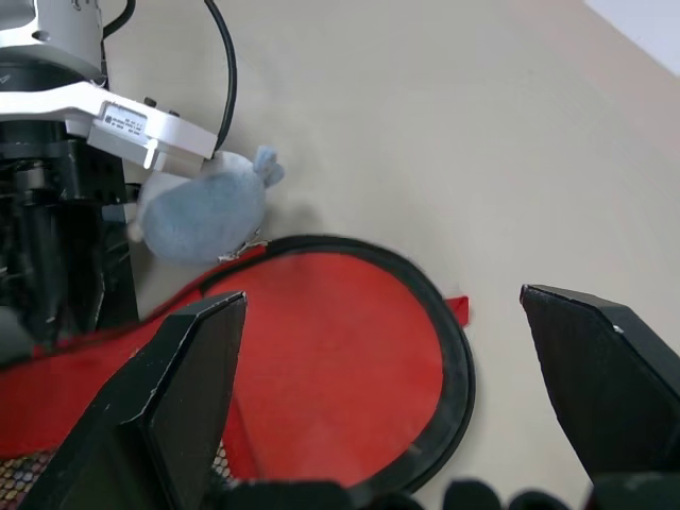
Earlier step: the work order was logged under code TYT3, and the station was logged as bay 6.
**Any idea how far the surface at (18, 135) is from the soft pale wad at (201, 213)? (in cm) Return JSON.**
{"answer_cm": 9.6}

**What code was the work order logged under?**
Code TYT3

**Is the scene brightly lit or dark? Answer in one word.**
Bright

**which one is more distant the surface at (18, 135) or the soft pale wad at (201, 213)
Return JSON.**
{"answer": "soft pale wad at (201, 213)"}

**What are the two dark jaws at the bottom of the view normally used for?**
They are normally used for gripping and holding objects.

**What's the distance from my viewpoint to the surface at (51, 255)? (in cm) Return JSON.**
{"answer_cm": 19.6}

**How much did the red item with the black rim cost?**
The photo can't show what it cost, so I can't tell.

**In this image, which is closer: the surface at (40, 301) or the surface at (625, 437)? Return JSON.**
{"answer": "surface at (625, 437)"}

